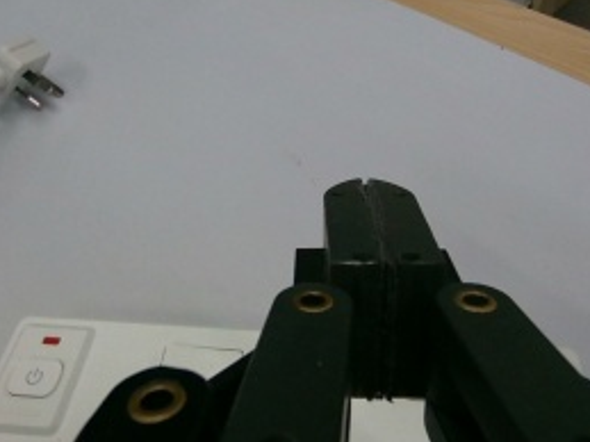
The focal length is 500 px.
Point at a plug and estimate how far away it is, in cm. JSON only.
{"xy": [19, 58], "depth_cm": 29.3}
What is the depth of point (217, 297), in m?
0.223
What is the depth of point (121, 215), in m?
0.256
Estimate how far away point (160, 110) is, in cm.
31.1
